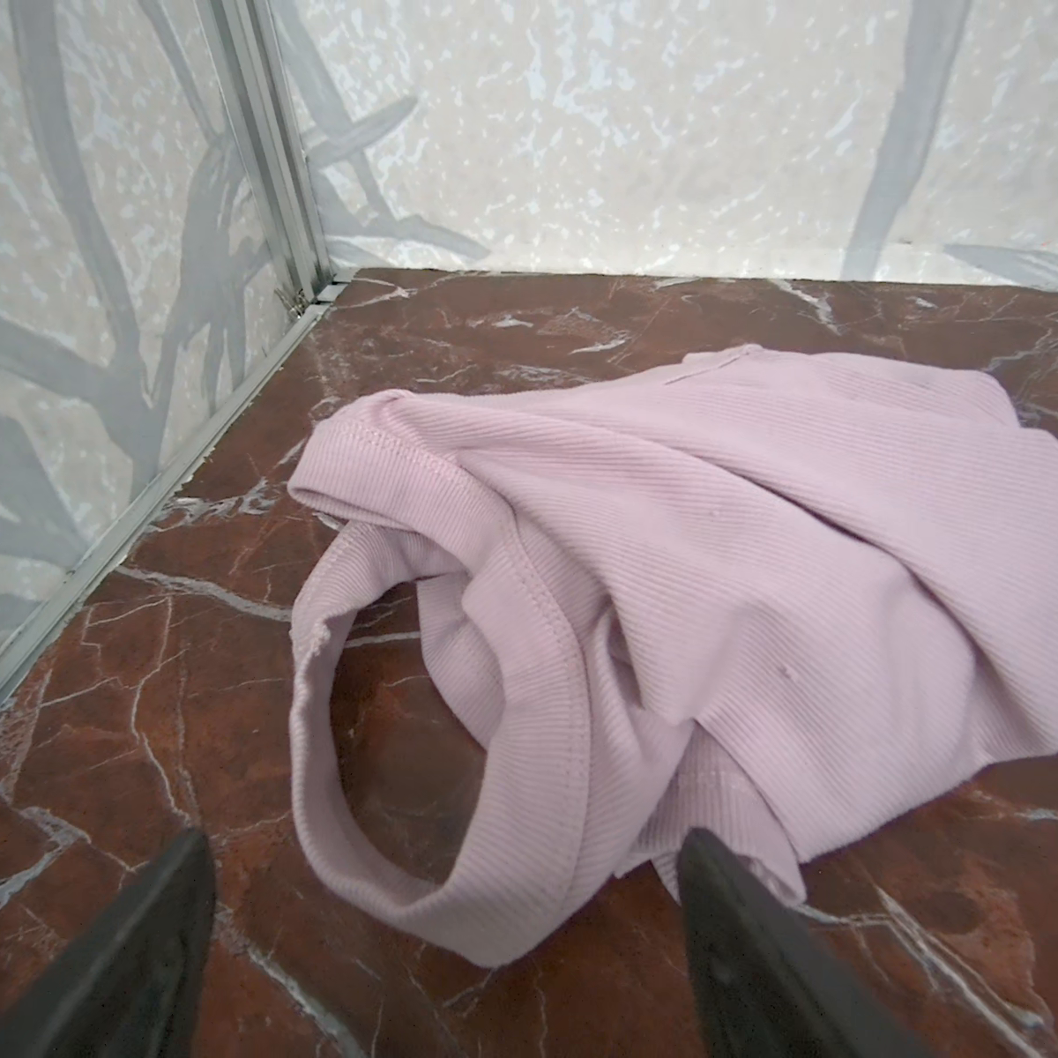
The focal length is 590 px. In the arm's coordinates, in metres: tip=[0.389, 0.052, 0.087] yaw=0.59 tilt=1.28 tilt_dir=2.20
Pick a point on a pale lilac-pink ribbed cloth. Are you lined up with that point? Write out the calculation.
Pale lilac-pink ribbed cloth: pixel (770, 578)
Spot straight below the gripper: (470, 944)
Error right in the picture ~ 0.071 m
Error up in the picture ~ 0.054 m
Picture right, in the arm's axes = (cos(yaw), sin(yaw)) = (cos(0.59), sin(0.59)) = (0.831, 0.556)
Picture up, in the arm's axes = (-sin(yaw), cos(yaw)) = (-0.556, 0.831)
Move = error right * picture right + error up * picture up = 0.071 * (0.831, 0.556) + 0.054 * (-0.556, 0.831) = (0.029, 0.084) m
New position = tip + move = (0.389, 0.052) + (0.029, 0.084) = (0.418, 0.136) m
Length of the move = sqrt(0.029**2 + 0.084**2) = 0.089 m
Lined up (within 0.02 m)? 0.089 >= 0.02, so no
